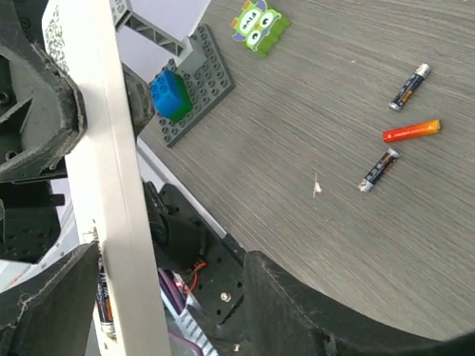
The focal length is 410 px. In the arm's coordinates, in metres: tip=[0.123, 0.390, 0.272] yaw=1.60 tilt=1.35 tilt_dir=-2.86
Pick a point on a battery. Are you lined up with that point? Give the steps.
Battery: at (414, 81)
Going straight down, the gripper lands at: (425, 313)
Offset right in the image ≈ 0.032 m, ignoring height (the point only appears left of the landing spot because of the viewpoint)
Offset up in the image ≈ 0.186 m
Image right, in the arm's axes = (cos(yaw), sin(yaw)) = (cos(1.60), sin(1.60)) = (-0.029, 1.000)
Image up, in the arm's axes = (-sin(yaw), cos(yaw)) = (-1.000, -0.029)
Move = offset right × image right + offset up × image up = 0.032 × (-0.029, 1.000) + 0.186 × (-1.000, -0.029) = (-0.187, 0.027) m
Target = tip + move = (0.123, 0.390) + (-0.187, 0.027) = (-0.064, 0.417) m
Distance to move = √((-0.187)² + 0.027²) = 0.189 m
Lined up (within 0.02 m)? 0.189 ≥ 0.02, so no
